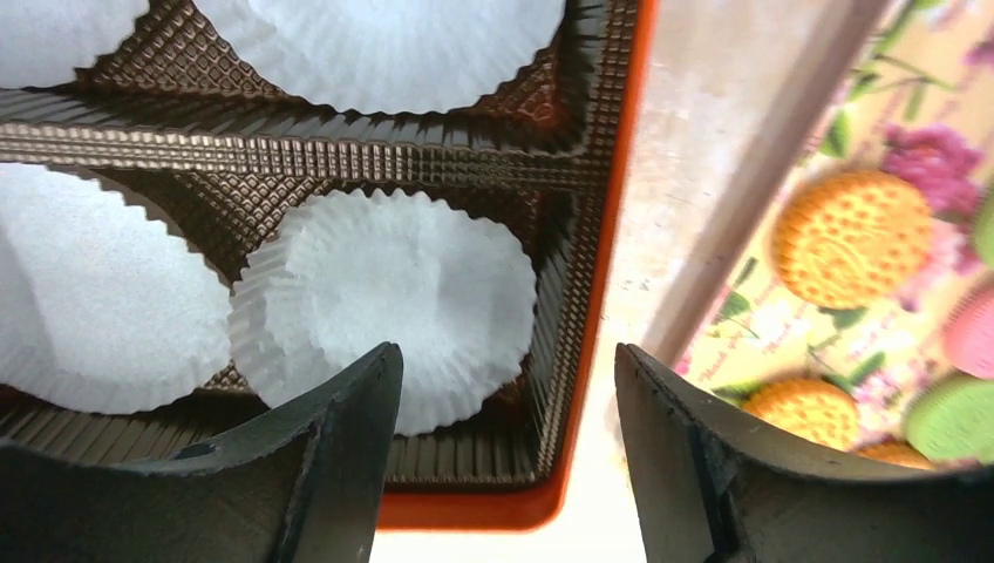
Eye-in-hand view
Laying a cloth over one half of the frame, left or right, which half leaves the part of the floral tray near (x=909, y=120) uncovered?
left
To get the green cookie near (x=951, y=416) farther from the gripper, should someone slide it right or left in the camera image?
right
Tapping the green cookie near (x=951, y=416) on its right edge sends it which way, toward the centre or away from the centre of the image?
toward the centre
